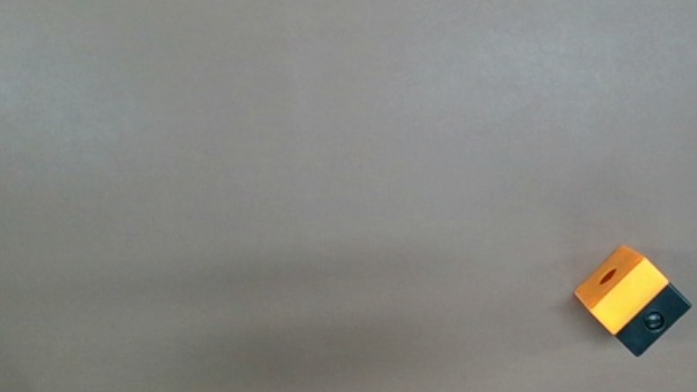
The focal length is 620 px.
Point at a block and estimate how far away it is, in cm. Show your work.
Position in the image: (627, 291)
Edges: (599, 266), (665, 332)
Apparent span = √((665 − 599)² + (332 − 266)²) = 93 px
Physical span ≈ 9.0 cm
Distance = focal length × physical span / apparent span = 620 × 9.0 / 93 = 60.0 cm
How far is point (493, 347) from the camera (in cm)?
65.3
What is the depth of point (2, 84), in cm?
62.9
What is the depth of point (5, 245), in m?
0.644
